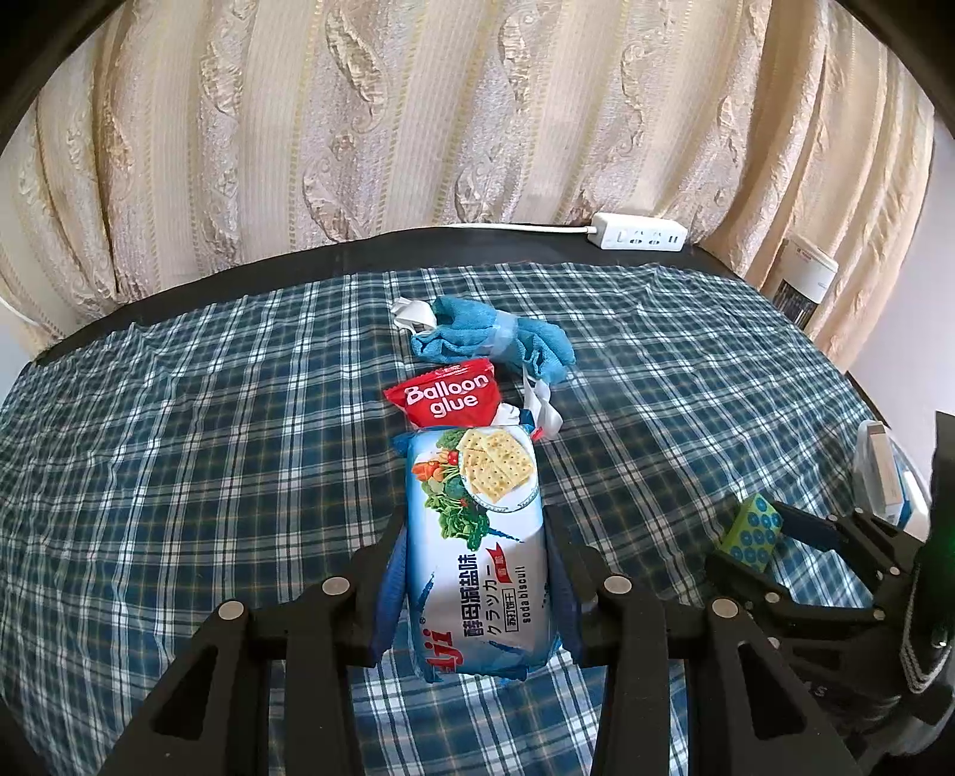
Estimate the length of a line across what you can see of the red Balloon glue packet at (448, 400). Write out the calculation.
Actual size: about 5.4 cm
Edges: (403, 412), (498, 387)
Size in the image = sqrt((498 - 403)^2 + (412 - 387)^2) = 98 px
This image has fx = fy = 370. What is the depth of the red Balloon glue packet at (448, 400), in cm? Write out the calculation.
Depth = focal length * actual size / size in the image = 370 * 5.4 / 98 = 20.4 cm
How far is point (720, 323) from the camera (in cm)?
33.8
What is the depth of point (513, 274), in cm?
35.0
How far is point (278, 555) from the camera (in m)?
0.152
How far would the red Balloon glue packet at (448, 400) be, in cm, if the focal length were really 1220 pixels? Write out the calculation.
Depth = focal length * actual size / size in the image = 1220 * 5.4 / 98 = 67.2 cm
